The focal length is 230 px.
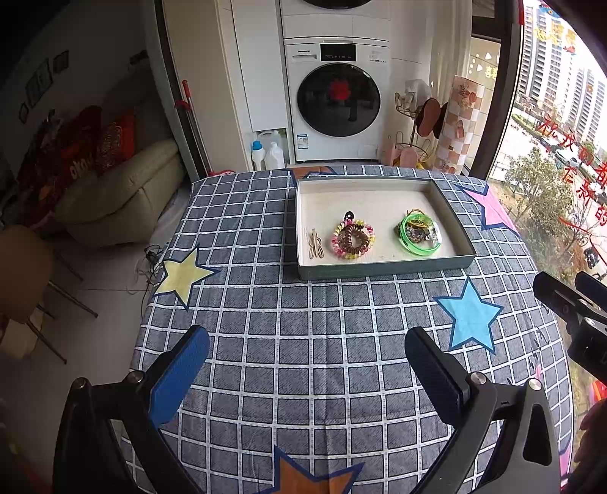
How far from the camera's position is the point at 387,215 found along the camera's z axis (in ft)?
1.356

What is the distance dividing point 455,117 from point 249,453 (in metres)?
1.318

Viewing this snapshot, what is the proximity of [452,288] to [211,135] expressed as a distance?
1216 millimetres

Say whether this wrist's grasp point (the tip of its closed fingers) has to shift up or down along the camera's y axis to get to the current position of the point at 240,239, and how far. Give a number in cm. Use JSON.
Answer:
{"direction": "up", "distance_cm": 7.0}

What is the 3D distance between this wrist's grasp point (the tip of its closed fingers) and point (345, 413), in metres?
0.181

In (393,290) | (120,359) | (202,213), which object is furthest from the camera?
(120,359)

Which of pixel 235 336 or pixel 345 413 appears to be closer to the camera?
pixel 345 413

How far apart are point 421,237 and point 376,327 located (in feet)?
0.597

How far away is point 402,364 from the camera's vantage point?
259 mm

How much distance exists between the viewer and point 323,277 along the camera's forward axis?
339 mm

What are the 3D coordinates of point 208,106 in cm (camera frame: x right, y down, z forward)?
(-47.3, -74.7, 89.1)

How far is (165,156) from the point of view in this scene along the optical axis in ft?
3.285

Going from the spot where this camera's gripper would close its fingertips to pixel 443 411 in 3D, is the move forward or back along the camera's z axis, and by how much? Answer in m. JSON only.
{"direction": "back", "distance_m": 0.068}

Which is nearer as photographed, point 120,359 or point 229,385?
point 229,385

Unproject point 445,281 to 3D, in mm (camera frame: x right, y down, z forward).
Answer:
(222, 35, 324)

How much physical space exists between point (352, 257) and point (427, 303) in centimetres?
13.6

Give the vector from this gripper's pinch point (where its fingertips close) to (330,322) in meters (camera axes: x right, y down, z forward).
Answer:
(0.033, 0.049, 0.172)

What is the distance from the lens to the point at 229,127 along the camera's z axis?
1.016 metres

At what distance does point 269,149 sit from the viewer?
4.315 feet

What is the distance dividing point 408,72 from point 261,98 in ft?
3.016

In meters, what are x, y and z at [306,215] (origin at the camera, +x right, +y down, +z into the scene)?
(0.001, -0.082, 0.428)

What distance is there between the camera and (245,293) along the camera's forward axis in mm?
337

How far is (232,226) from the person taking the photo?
1.398ft

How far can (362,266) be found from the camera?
0.319m

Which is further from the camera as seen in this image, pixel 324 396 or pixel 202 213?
pixel 202 213

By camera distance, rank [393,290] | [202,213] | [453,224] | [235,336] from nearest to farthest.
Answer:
[235,336]
[393,290]
[453,224]
[202,213]

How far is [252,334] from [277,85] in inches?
54.52
